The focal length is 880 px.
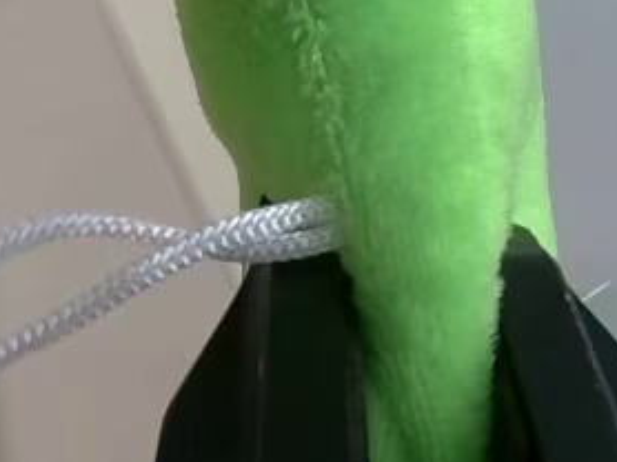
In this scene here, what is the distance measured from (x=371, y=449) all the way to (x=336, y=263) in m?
0.016

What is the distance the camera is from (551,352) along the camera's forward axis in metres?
0.065

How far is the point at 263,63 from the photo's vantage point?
7.5 centimetres

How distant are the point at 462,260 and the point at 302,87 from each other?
0.77 inches

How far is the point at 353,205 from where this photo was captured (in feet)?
0.231

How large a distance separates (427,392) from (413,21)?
30 millimetres

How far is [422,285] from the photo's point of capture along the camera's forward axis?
0.068 m

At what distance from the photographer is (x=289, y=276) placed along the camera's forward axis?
7.2cm

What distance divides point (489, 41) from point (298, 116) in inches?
0.68

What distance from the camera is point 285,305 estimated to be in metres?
0.069

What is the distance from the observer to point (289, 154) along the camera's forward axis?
7.5 cm

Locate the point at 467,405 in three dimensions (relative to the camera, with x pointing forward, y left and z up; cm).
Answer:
(6.7, -1.2, -1.3)

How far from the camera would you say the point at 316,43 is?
7.2 centimetres

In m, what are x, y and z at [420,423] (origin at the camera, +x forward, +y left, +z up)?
(0.067, -0.008, -0.014)

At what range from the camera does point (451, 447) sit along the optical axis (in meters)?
0.067

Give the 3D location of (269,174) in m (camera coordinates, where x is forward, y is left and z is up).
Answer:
(0.077, 0.003, 0.005)

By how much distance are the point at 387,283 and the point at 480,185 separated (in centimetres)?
1.1
